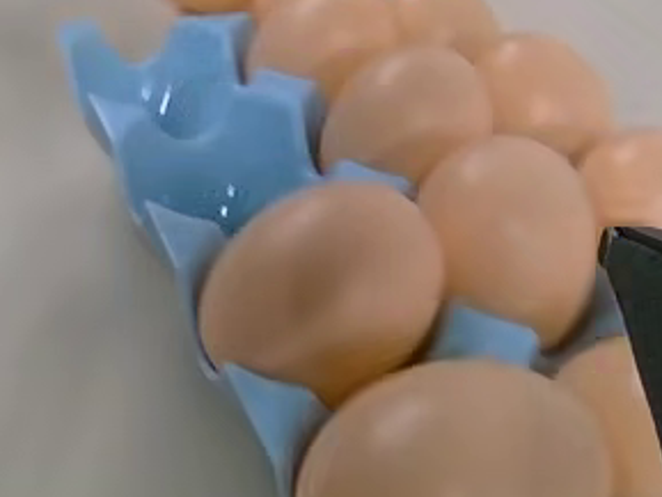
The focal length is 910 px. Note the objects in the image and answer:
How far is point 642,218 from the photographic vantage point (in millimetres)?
212

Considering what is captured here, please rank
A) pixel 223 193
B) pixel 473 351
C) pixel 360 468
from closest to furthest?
pixel 360 468 → pixel 473 351 → pixel 223 193

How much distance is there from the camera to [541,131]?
0.24 m

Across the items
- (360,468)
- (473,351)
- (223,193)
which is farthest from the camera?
(223,193)

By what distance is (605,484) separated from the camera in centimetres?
15.2

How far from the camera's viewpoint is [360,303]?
6.66 inches

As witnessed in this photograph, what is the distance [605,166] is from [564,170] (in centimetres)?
2.1

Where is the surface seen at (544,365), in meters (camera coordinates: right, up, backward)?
(0.042, -0.023, -0.190)

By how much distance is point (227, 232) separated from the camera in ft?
0.74

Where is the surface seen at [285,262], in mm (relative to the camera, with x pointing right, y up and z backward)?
(-9, -2, -172)

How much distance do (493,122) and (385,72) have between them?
0.03 meters

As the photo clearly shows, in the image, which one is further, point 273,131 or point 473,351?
point 273,131

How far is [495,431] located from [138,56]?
0.21 m

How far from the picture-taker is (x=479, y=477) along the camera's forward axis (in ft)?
0.47

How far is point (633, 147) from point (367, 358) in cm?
9.1

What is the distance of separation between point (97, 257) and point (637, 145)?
133 mm

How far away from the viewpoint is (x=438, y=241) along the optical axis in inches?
7.63

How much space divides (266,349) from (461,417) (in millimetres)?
39

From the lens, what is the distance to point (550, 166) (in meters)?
0.20

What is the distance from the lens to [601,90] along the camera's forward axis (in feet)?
0.83

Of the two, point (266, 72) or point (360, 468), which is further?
point (266, 72)

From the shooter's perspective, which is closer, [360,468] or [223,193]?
[360,468]

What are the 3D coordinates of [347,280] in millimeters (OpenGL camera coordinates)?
(3, -6, -170)
